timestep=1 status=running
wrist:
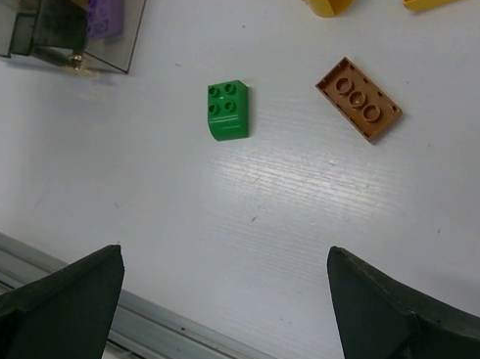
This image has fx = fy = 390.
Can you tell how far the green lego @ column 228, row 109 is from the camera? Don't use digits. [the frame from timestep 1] thirty-three centimetres
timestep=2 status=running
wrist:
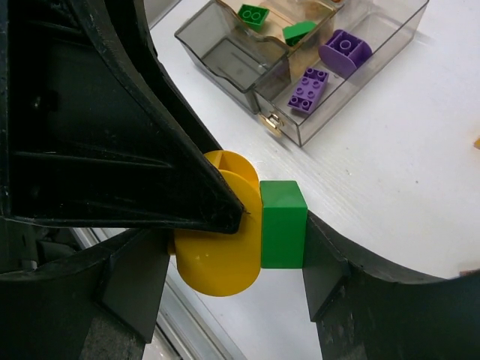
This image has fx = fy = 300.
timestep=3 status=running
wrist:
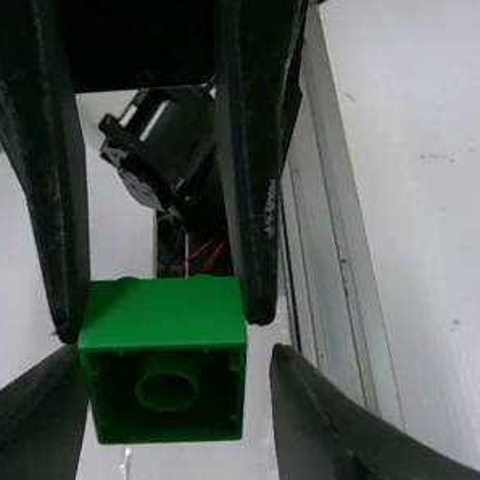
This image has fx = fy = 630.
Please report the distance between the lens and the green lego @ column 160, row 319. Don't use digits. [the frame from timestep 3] thirteen centimetres
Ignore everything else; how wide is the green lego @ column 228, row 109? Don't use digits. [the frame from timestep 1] four centimetres
